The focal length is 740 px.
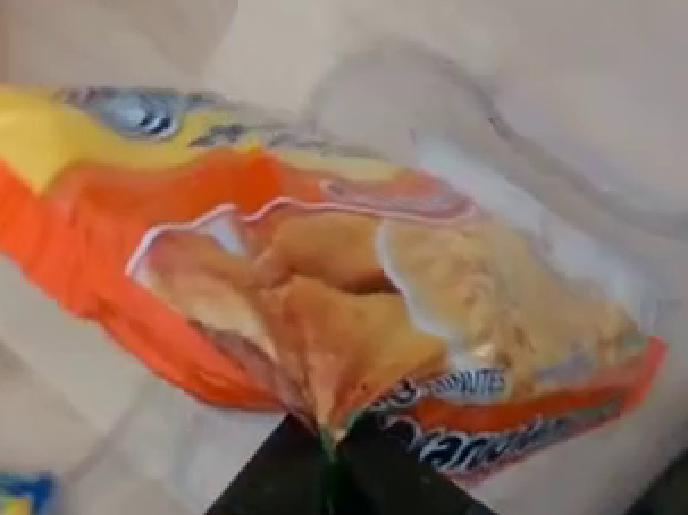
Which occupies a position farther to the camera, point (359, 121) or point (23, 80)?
point (23, 80)

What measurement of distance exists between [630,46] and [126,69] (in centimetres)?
24.2

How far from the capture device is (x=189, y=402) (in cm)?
38.3

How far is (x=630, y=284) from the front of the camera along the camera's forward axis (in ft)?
1.120

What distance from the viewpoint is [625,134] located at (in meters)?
0.343

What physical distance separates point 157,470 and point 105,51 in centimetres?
22.9

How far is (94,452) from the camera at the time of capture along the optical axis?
39.4 cm

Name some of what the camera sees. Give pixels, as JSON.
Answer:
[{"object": "orange noodle packet", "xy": [296, 289]}]

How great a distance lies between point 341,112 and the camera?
1.201ft

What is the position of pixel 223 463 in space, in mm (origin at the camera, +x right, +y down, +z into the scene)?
(-64, 109, 379)

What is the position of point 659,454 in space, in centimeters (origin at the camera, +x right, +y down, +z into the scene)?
(13.8, 8.8, 34.0)

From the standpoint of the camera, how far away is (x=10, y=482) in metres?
0.390

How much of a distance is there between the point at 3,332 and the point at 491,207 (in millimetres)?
276

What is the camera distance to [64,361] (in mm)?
396

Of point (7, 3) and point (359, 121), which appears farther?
point (7, 3)

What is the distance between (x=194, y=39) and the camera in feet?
1.245

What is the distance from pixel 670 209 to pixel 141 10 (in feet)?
0.894
